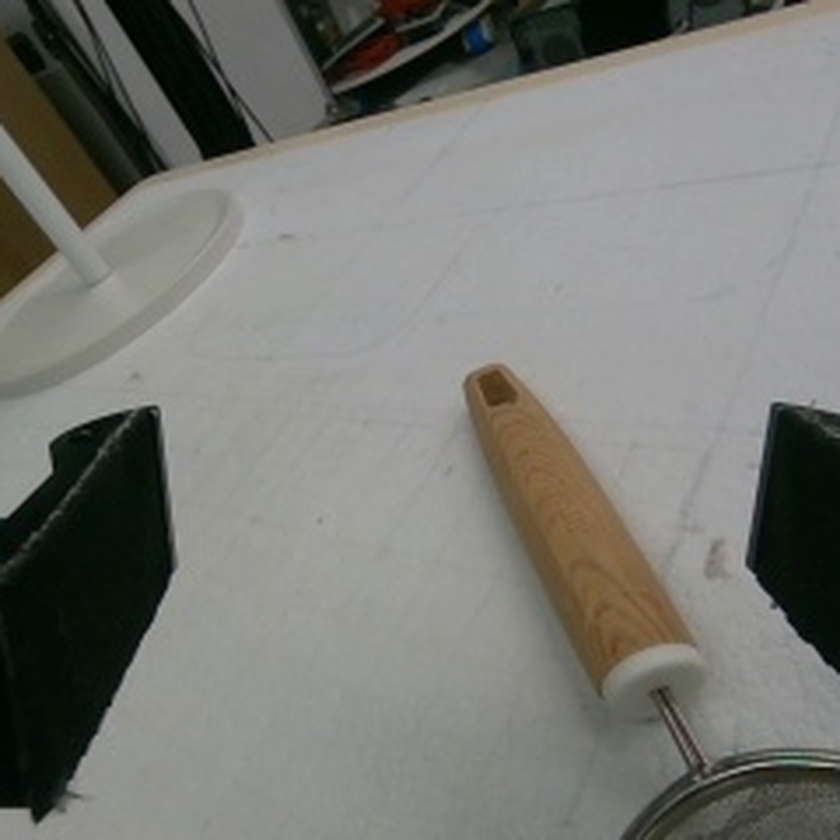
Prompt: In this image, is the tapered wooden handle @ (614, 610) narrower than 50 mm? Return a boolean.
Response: True

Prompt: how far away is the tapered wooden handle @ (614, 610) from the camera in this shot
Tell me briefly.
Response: Roughly 151 mm.

